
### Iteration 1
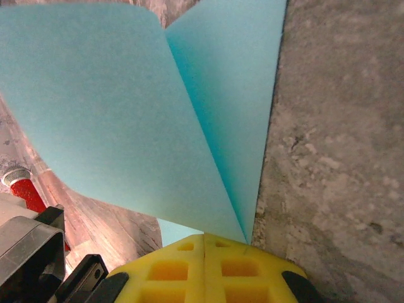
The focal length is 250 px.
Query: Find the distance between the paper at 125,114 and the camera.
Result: Approx. 6.0 cm

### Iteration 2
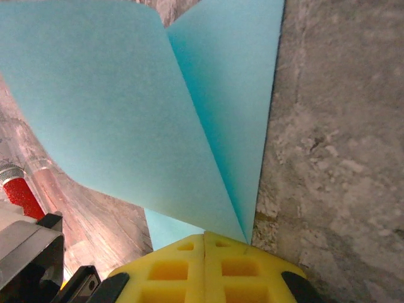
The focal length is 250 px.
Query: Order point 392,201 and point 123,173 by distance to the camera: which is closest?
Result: Point 392,201
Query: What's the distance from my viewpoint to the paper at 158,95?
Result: Approx. 6.1 cm
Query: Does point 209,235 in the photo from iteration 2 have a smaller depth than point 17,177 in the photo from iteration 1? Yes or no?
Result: Yes
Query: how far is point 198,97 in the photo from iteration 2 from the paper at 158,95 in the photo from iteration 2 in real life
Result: Approx. 1.3 cm
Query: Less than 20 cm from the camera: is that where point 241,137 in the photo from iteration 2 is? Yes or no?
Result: Yes
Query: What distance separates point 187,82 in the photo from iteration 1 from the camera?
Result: Approx. 6.9 cm
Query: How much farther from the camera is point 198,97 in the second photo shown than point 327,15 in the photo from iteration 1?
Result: 2.7 cm
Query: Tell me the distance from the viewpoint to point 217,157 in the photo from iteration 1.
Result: Approx. 7.1 cm
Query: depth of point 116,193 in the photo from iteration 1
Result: Approx. 6.9 cm
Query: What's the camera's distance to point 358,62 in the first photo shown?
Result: Approx. 4.1 cm
